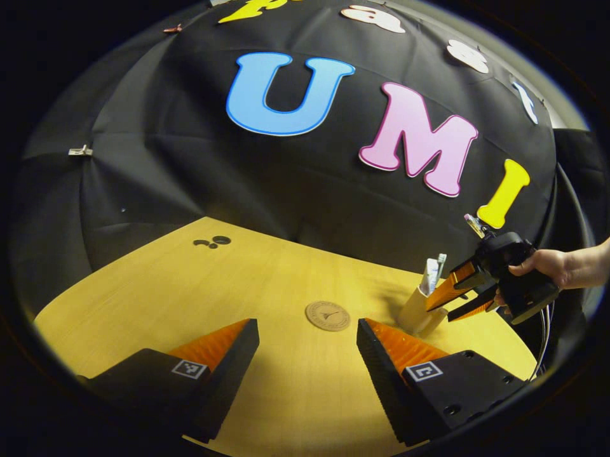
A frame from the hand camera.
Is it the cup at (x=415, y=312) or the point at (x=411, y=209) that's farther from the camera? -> The point at (x=411, y=209).
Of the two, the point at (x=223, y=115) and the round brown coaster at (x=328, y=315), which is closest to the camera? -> The round brown coaster at (x=328, y=315).
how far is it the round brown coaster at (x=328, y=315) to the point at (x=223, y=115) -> 58.9 centimeters.
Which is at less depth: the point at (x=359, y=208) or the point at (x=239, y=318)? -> The point at (x=239, y=318).
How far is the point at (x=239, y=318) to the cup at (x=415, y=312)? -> 32.7 centimeters.
